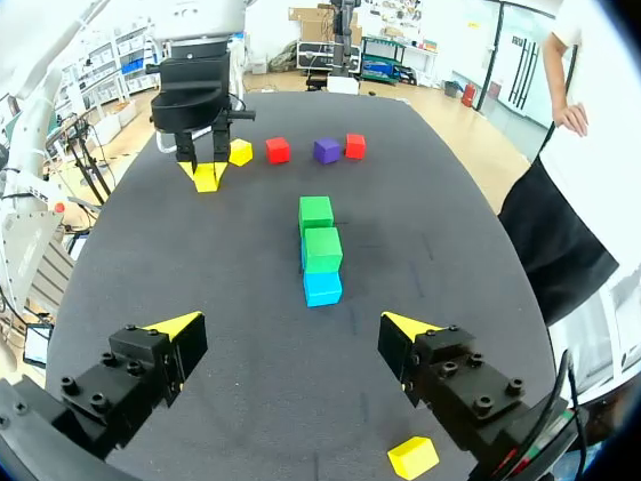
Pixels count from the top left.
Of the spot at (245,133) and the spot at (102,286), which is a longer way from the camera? spot at (245,133)
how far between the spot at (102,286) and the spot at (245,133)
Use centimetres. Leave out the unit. 37.2
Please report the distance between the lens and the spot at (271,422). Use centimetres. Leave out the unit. 16.0
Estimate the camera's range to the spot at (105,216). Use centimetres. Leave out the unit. 27.4
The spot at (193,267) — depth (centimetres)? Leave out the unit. 24.3
